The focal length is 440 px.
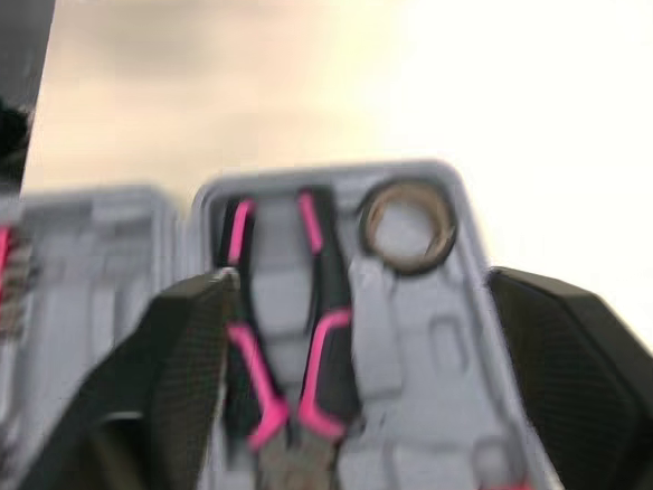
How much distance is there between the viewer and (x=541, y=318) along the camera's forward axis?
0.079 m

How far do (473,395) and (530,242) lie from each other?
81 millimetres

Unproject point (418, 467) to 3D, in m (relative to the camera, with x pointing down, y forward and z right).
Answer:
(0.080, 0.157, 0.033)

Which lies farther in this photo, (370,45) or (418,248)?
(370,45)

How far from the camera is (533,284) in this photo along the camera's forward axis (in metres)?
0.084

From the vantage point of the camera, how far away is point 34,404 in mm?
162

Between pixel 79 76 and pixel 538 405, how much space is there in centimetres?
25.8

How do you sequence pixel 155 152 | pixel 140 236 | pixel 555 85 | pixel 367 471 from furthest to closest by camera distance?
pixel 555 85
pixel 155 152
pixel 140 236
pixel 367 471

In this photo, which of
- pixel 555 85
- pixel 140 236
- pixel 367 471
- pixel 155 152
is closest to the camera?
pixel 367 471

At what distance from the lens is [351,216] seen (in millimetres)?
200

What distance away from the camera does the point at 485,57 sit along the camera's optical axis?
0.250 m

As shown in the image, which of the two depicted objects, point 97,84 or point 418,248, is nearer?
point 418,248

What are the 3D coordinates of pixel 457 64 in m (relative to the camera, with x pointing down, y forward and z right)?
(-0.103, 0.247, 0.075)

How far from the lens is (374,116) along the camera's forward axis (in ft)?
0.752

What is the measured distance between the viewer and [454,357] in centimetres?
17.6

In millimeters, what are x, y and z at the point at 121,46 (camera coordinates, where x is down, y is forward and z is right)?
(-110, 240, -114)

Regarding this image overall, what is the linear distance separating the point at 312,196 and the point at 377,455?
106mm

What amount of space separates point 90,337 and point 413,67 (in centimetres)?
20.9

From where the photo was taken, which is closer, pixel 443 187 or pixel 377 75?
pixel 443 187

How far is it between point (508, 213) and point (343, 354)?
0.364 ft

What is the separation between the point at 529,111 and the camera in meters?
0.237

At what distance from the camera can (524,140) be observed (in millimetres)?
230
